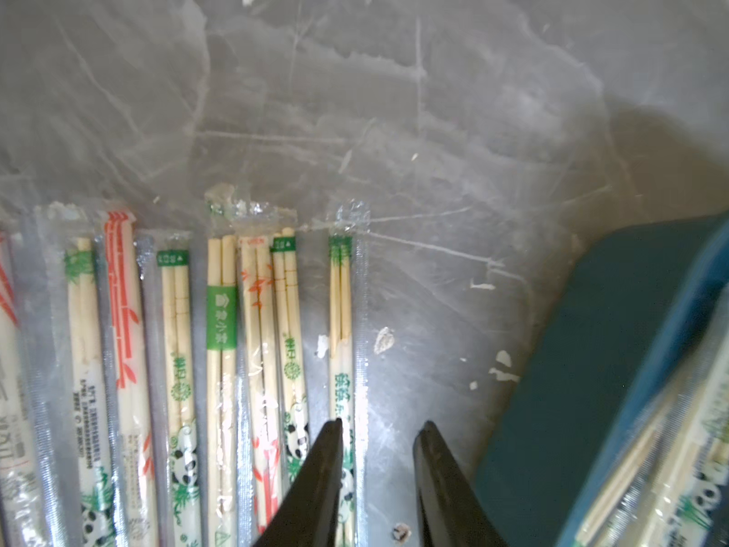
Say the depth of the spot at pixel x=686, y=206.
16.5 cm.

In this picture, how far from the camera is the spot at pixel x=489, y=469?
14.9 cm.

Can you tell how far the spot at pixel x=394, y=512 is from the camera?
16.0 cm.

